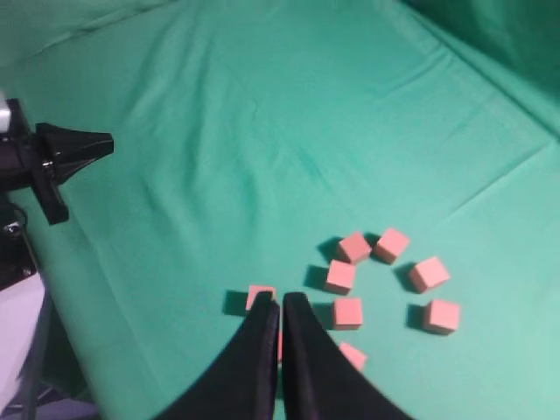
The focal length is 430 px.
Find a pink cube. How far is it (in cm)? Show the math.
Location: (394, 242)
Edge pixels: (381, 258), (400, 233)
Size in the image = √((400 - 381)² + (258 - 233)²) = 31 px
Real size ≈ 4.0 cm
Distance from the camera = focal length × real size / size in the image = 430 × 4.0 / 31 = 55.5 cm
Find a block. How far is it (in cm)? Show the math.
Location: (442, 315)
Edge pixels: (438, 332), (445, 301)
Size in the image = √((445 - 438)² + (332 - 301)²) = 32 px
Real size ≈ 3.6 cm
Distance from the camera = focal length × real size / size in the image = 430 × 3.6 / 32 = 48.4 cm
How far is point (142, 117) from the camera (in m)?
0.689
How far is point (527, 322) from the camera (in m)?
0.523
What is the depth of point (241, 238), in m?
0.571
